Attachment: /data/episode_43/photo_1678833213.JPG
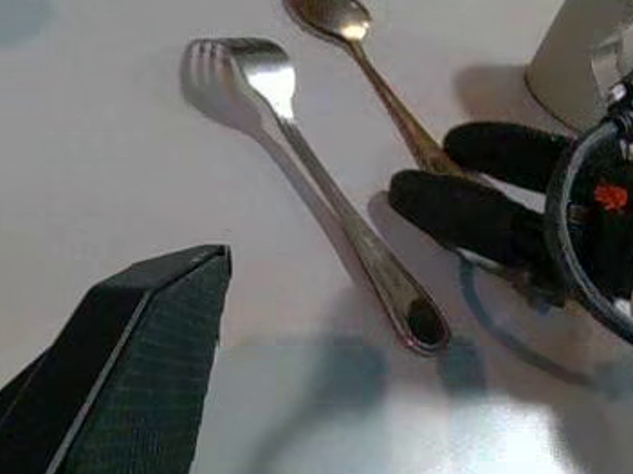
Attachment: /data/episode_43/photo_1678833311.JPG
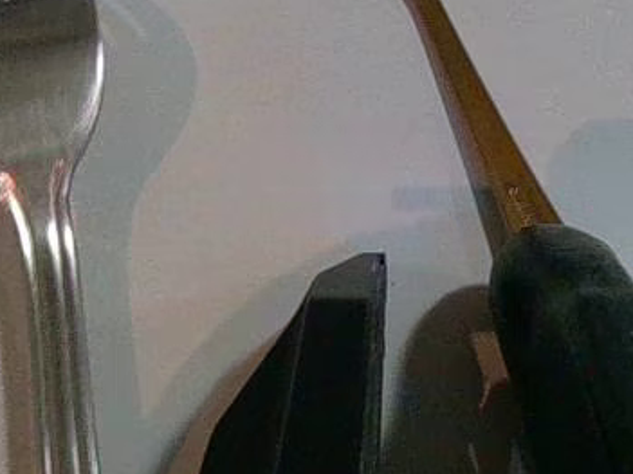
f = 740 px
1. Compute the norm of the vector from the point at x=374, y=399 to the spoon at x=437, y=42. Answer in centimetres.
7.9
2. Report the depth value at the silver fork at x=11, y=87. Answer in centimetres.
11.9
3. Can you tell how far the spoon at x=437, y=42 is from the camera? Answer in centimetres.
13.4
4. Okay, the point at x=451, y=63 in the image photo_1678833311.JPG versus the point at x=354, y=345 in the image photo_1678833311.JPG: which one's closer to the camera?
point at x=354, y=345 in the image photo_1678833311.JPG
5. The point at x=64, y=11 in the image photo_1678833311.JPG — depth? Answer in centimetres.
12.4
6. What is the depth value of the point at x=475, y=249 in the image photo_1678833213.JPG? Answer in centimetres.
28.3
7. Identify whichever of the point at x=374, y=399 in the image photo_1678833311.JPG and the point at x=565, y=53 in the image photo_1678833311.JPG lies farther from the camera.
point at x=565, y=53 in the image photo_1678833311.JPG
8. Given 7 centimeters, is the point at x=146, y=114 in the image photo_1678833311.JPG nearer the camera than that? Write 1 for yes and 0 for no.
0
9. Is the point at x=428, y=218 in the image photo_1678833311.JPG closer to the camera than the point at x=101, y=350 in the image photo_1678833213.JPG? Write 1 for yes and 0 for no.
0
